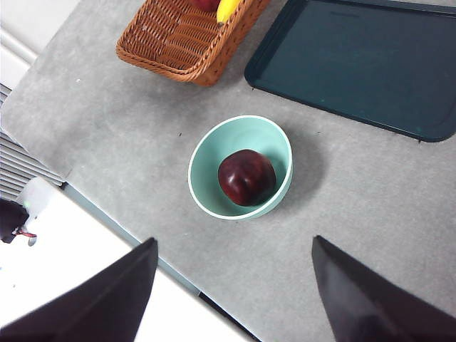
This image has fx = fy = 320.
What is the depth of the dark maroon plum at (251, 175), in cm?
34.3
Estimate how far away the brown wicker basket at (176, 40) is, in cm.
50.1
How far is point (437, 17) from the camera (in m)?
0.37
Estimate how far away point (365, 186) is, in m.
0.33
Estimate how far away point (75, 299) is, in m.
0.08
